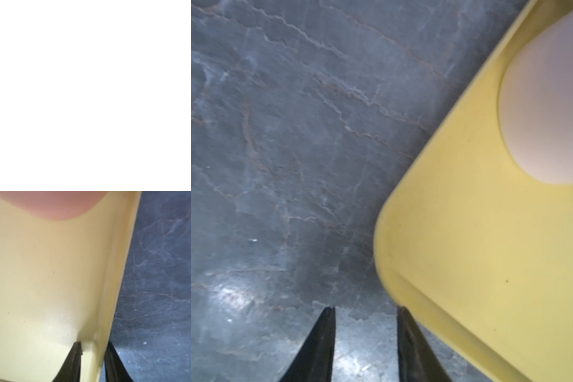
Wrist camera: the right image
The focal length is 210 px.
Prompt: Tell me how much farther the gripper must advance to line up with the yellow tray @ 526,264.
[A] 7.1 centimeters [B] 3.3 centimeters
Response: B

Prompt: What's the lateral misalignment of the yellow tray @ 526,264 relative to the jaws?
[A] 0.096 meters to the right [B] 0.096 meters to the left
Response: A

